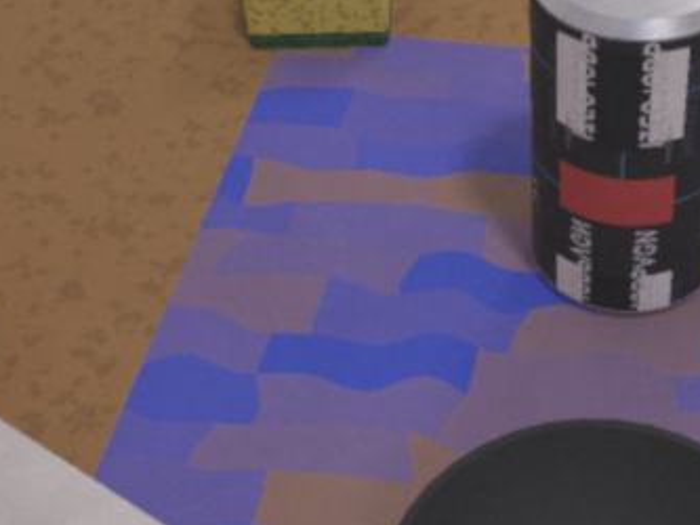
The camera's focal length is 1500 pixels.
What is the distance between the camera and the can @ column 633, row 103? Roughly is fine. 434 millimetres.
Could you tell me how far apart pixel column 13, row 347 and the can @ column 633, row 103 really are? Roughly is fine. Straight line: 225 millimetres.
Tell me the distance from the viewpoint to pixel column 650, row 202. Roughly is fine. 461 millimetres.
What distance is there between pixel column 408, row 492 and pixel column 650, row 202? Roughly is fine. Around 116 millimetres.
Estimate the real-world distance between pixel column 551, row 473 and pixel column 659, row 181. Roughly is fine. Just about 96 millimetres.
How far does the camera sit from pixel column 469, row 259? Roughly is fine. The camera is 528 millimetres from pixel column 469, row 259.
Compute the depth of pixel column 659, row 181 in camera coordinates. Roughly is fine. It's roughly 455 millimetres from the lens.
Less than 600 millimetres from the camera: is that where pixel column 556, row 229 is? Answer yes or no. yes
